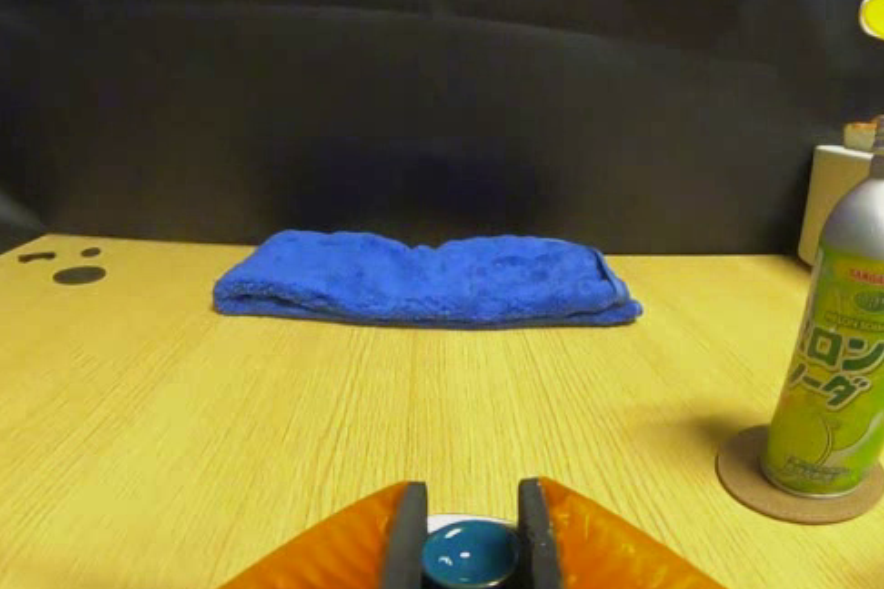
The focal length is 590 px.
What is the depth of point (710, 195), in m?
0.65
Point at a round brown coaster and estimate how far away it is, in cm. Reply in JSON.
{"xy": [746, 484], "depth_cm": 23.5}
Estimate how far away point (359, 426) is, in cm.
29.2
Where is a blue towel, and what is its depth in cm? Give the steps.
Pixel: (319, 275)
Edges: (225, 276), (625, 285)
Apparent span = sqrt((625 - 225)^2 + (285 - 276)^2) = 400 px
Real span ≈ 33.6 cm
Depth = focal length * real span / apparent span = 590 * 33.6 / 400 = 49.6 cm
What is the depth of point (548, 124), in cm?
59.1
